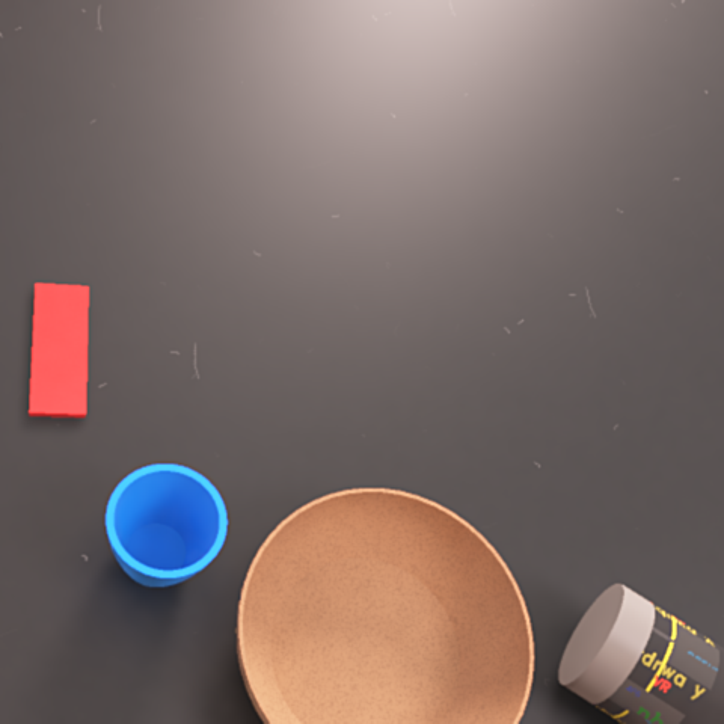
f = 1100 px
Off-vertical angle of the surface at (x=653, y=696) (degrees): 44 degrees
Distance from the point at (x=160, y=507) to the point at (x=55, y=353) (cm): 9.2 centimeters
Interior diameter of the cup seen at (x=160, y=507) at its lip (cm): 4.3 centimeters
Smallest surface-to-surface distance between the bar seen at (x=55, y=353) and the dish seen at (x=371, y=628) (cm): 10.4 centimeters
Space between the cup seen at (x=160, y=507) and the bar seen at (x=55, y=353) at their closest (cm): 5.4 centimeters
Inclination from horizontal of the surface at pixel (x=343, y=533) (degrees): 48 degrees
